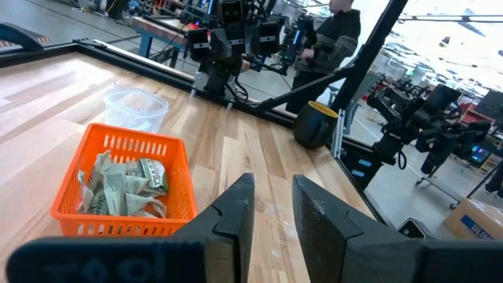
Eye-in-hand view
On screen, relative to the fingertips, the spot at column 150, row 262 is lower.
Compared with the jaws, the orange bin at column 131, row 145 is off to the left.
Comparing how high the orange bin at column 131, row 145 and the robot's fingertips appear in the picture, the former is higher.
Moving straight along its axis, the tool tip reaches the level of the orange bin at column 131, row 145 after 20.2 cm.
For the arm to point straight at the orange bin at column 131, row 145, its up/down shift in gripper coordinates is 5.4 cm down.
